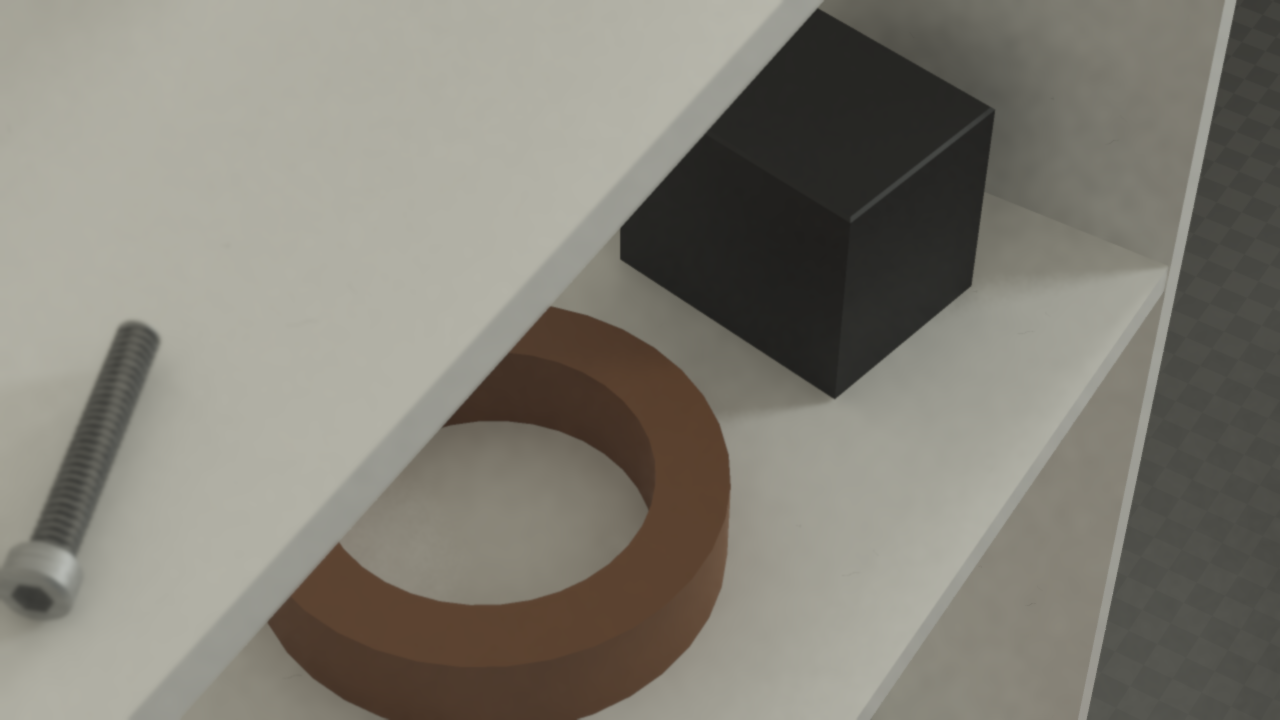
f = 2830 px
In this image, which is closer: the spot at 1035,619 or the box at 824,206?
box at 824,206

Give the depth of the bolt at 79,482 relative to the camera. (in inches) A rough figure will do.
13

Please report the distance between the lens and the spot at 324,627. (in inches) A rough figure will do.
24

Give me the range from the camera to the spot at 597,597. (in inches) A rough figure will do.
24

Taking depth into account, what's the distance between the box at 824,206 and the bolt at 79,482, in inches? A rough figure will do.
13

